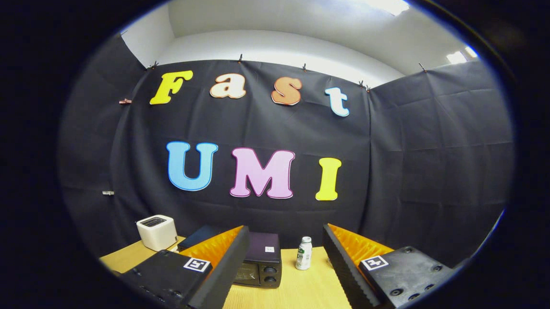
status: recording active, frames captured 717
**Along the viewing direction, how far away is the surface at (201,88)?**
0.992 m.

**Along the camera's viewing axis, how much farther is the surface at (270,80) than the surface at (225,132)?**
0.153 m.

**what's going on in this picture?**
a fisheye view past two gripper fingers shows a wooden table with a few items on it, in front of a black curtain with colorful letters spelling "fast umi".

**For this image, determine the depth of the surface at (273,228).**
0.865 m.

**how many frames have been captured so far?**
717 frames have been captured.

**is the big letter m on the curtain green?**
no, the letter m is pinkish purple.

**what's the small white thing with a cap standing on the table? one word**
bottle

